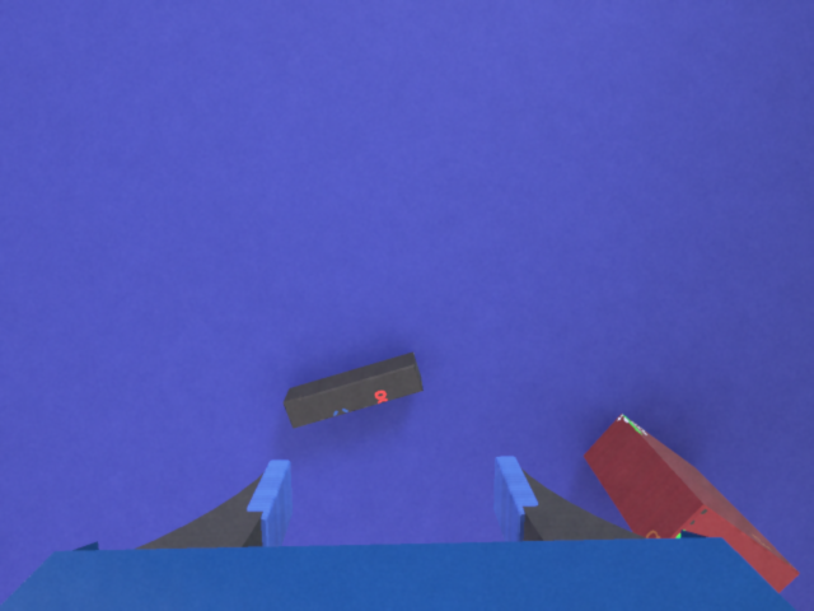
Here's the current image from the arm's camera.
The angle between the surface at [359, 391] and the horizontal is 0 deg.
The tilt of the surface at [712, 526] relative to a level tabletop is 0 deg.
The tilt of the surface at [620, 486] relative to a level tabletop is 90 deg.
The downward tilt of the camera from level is 75 deg.
